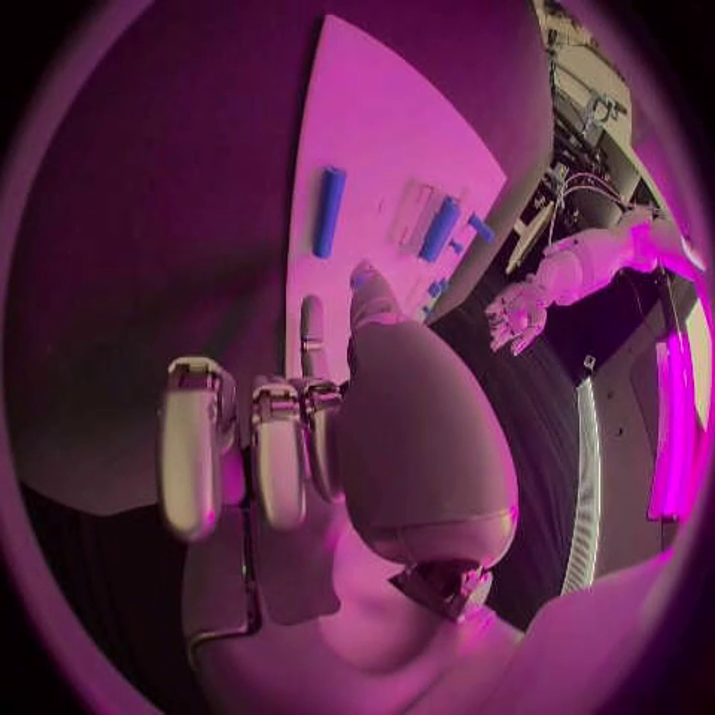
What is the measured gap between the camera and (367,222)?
0.160 metres

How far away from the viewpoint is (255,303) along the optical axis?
0.470 feet

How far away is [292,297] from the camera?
0.165 m

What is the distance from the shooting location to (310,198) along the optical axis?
114 millimetres

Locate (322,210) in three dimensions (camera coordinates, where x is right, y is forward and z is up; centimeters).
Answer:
(-2.0, 11.4, 7.5)

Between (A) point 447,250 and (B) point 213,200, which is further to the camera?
(A) point 447,250

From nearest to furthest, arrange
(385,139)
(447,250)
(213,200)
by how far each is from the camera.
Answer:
(213,200) → (385,139) → (447,250)

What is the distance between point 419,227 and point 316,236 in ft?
0.407

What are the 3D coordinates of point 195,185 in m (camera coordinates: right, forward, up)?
(-0.077, 0.065, 0.067)

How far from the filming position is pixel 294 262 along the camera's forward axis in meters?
0.142

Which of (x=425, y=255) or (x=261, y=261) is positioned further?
(x=425, y=255)

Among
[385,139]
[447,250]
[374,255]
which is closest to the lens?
[385,139]

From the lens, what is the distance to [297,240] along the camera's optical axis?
13.0cm

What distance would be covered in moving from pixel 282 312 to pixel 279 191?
88mm

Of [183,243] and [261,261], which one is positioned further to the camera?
[261,261]

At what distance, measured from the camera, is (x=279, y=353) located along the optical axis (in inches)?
8.19

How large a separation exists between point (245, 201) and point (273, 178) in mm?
19

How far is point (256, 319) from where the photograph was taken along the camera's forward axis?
0.155 metres

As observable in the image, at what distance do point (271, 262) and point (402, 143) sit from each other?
0.414 feet

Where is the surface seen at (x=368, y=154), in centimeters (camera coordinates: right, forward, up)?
(1.0, 11.4, 11.4)

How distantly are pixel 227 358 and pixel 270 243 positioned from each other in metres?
0.091

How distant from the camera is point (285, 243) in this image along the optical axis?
0.128 meters

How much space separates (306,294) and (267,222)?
0.069 metres
